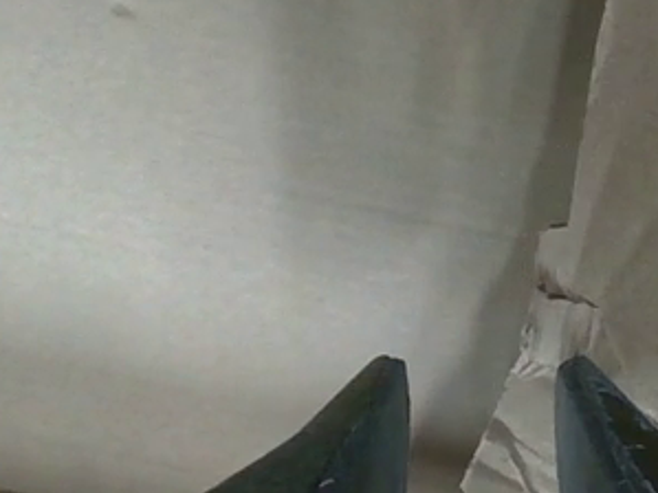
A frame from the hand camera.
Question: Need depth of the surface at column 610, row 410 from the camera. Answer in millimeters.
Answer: 111mm

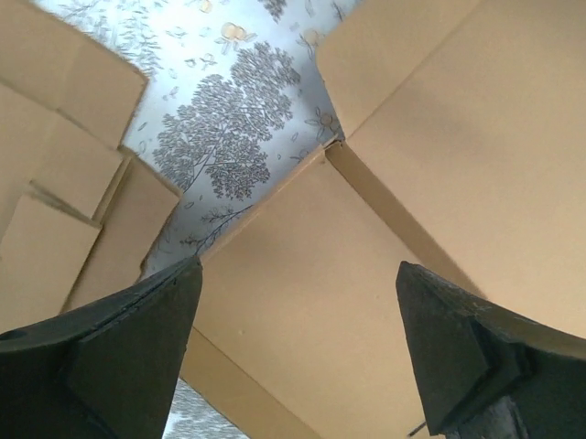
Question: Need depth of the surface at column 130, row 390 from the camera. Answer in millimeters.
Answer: 94mm

